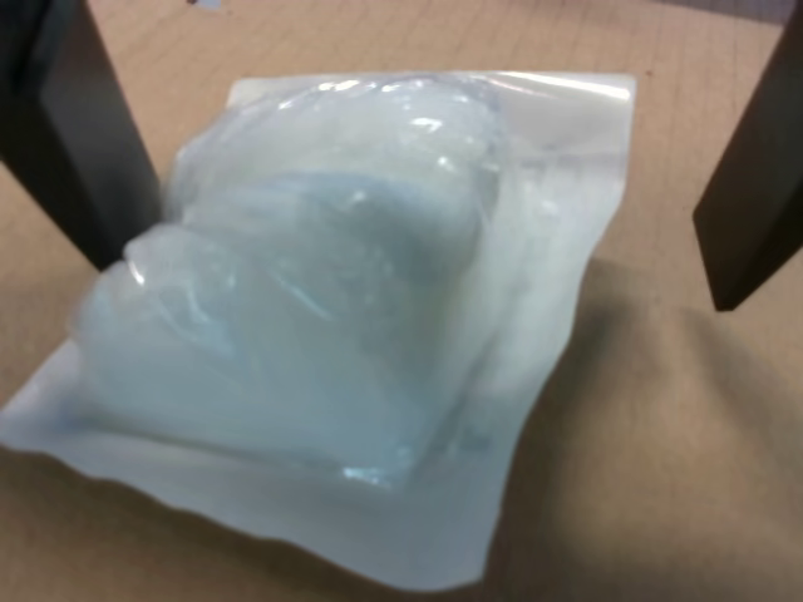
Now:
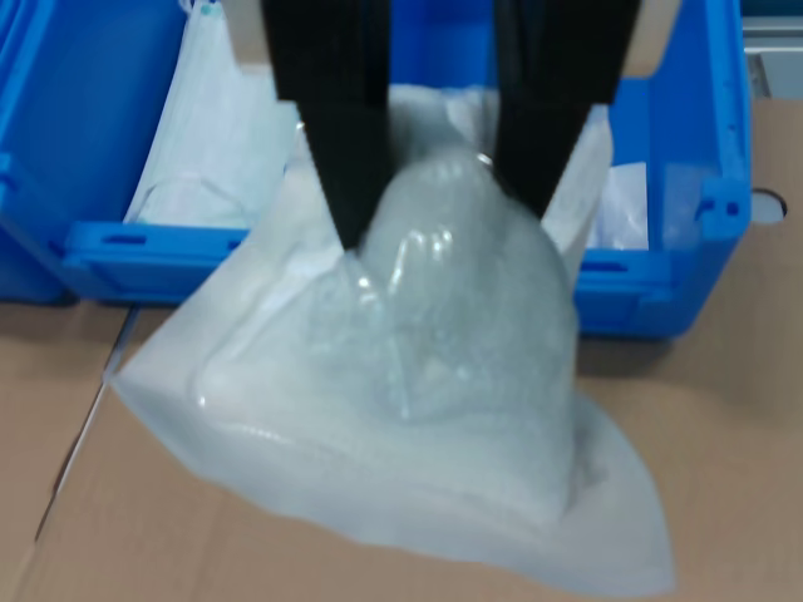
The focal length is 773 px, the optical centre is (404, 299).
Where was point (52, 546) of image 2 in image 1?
out of view
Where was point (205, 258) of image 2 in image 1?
out of view
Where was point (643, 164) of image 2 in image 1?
out of view
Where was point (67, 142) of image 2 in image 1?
out of view
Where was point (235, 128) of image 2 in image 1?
out of view
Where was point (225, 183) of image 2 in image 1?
out of view
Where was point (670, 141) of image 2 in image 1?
out of view
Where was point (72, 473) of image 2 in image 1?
out of view
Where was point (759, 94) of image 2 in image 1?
out of view
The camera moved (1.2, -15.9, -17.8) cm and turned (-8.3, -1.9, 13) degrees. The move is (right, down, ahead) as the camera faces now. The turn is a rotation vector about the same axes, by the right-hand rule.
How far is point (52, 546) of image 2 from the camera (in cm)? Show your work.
In image 1: out of view, so can't triangulate
Depth: about 34.2 cm
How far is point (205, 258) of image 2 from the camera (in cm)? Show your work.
In image 1: out of view, so can't triangulate
Depth: about 35.4 cm
